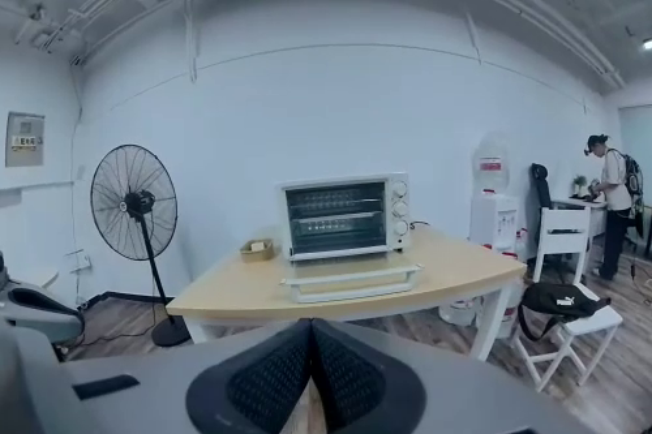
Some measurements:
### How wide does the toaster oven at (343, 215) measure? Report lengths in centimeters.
24.7 cm or so.

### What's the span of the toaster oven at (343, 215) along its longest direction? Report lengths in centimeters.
Maybe 40.5 cm.

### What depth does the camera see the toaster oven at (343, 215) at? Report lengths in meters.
Around 0.626 m.

